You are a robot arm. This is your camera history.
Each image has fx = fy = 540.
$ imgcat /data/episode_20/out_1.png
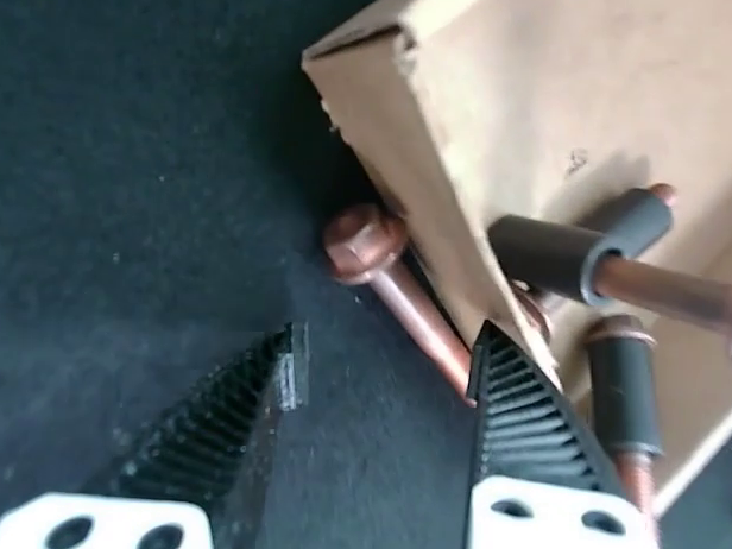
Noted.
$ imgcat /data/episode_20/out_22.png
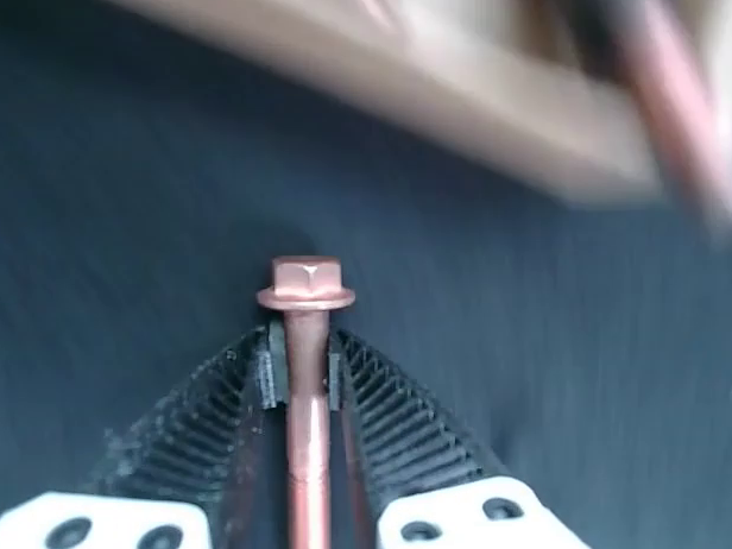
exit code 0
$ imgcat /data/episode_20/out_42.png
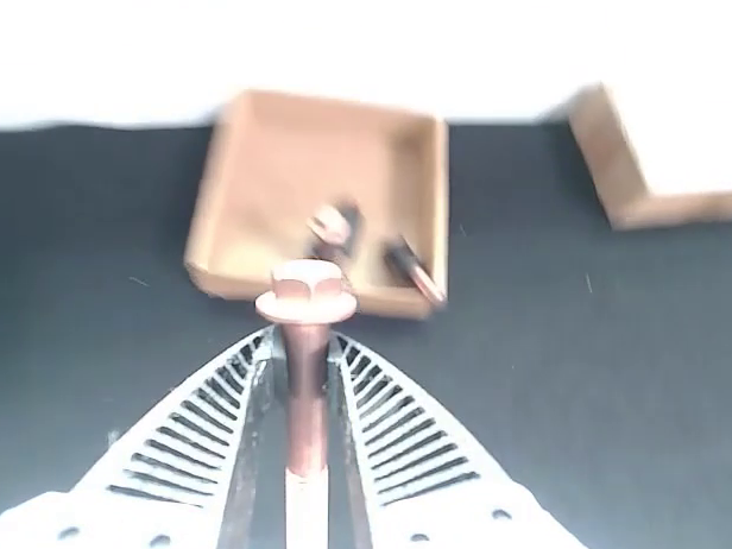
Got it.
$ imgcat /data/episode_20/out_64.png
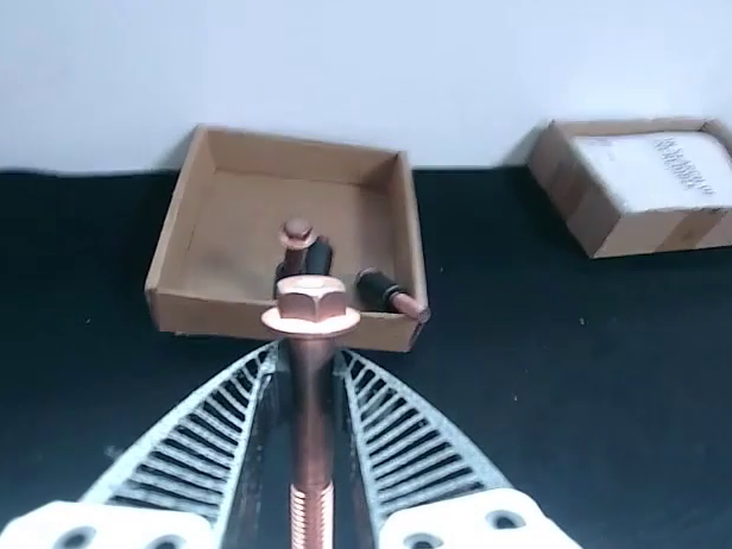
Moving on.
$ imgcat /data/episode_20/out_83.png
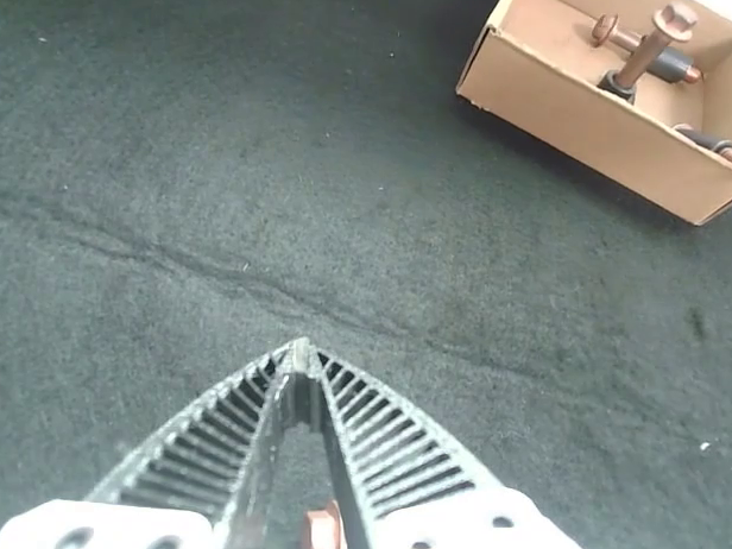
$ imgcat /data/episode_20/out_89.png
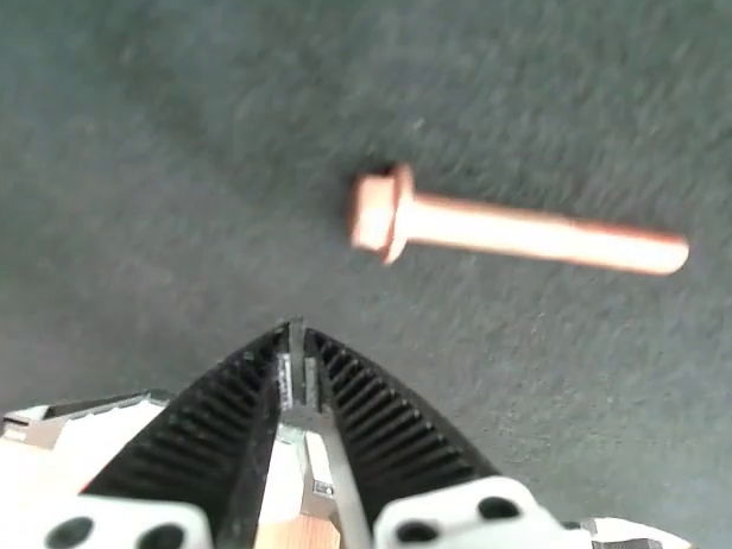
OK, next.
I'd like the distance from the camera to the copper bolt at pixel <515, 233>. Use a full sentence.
Looking through the camera, the copper bolt at pixel <515, 233> is about 11.7 centimeters away.

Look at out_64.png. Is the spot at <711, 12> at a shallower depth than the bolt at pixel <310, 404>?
no

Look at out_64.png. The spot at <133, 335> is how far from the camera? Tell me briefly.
The spot at <133, 335> sits 37.8 centimeters from the camera.

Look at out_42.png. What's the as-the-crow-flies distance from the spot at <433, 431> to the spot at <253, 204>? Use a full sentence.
The distance separating the spot at <433, 431> and the spot at <253, 204> is roughly 38.7 centimeters.

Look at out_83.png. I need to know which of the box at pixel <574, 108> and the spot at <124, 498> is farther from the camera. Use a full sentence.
Comparing the spot at <124, 498> and the box at pixel <574, 108>, the more distant object is the box at pixel <574, 108>.

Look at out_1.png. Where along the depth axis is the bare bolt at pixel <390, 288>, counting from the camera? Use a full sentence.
In camera coordinates, the bare bolt at pixel <390, 288> has a depth of 14.2 centimeters.

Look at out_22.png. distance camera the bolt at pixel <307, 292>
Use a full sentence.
From the look of it, the bolt at pixel <307, 292> is 11.6 centimeters from the camera.

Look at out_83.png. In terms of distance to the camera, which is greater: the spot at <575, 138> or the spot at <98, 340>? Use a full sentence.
From the camera's viewpoint, the farther of the spot at <575, 138> and the spot at <98, 340> is the spot at <575, 138>.

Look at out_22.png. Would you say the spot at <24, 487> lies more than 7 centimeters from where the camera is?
yes

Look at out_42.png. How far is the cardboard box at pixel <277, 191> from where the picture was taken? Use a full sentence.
The estimated depth of the cardboard box at pixel <277, 191> from the camera is 46.6 centimeters.

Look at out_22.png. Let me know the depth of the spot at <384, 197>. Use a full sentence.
In camera coordinates, the spot at <384, 197> has a depth of 12.6 centimeters.

